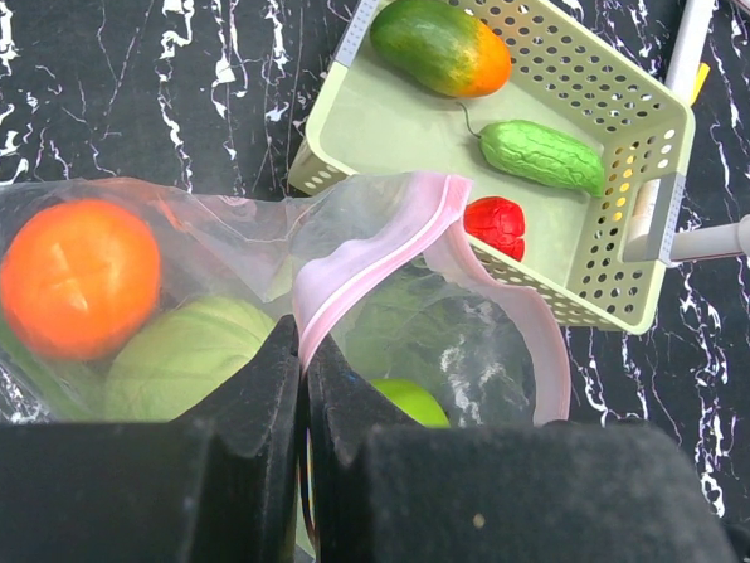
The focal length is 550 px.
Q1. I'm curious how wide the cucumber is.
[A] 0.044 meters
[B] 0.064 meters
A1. A

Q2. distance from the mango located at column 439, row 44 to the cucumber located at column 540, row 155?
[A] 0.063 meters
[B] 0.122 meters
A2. B

